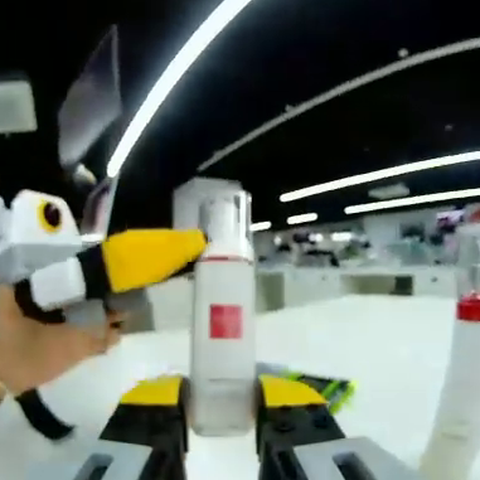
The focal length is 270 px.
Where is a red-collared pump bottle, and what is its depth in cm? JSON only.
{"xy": [223, 319], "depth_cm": 10.7}
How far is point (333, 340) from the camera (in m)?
0.446
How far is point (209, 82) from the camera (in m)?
2.481
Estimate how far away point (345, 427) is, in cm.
18.8
